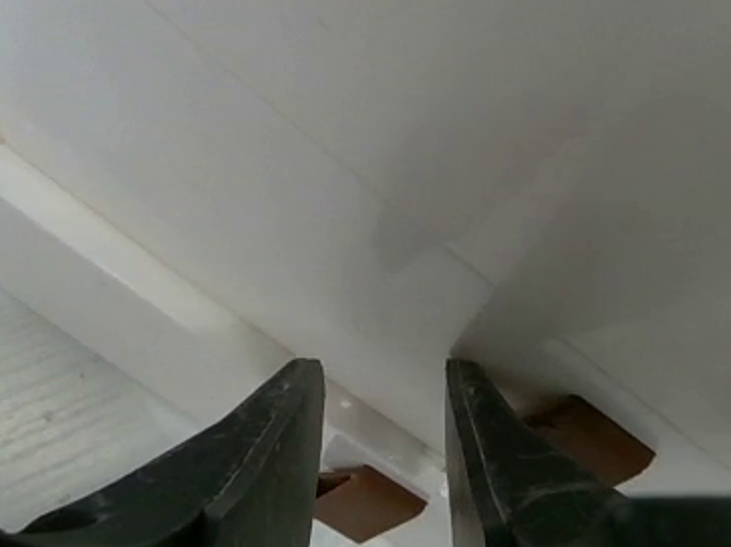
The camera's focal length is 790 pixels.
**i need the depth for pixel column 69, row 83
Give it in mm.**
141 mm

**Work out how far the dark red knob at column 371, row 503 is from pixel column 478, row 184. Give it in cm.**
12.1 cm

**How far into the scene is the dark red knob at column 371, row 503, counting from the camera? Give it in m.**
0.205 m

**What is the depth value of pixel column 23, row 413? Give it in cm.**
22.3 cm

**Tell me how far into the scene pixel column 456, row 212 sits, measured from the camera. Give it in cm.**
11.6 cm

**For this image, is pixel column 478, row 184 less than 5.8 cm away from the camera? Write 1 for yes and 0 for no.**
0

